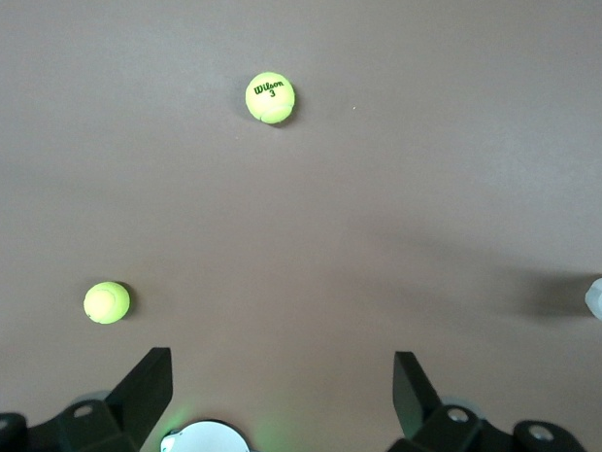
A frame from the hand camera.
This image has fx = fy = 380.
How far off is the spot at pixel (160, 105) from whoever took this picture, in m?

Somewhere near 0.579 m.

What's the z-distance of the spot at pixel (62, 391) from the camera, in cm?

Around 69.8 cm.

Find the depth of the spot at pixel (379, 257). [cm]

That's 60.9 cm.

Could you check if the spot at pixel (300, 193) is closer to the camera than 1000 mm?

Yes.

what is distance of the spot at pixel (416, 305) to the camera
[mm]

The camera is 622 mm from the spot at pixel (416, 305).

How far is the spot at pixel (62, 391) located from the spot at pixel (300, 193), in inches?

Just about 22.8 in.

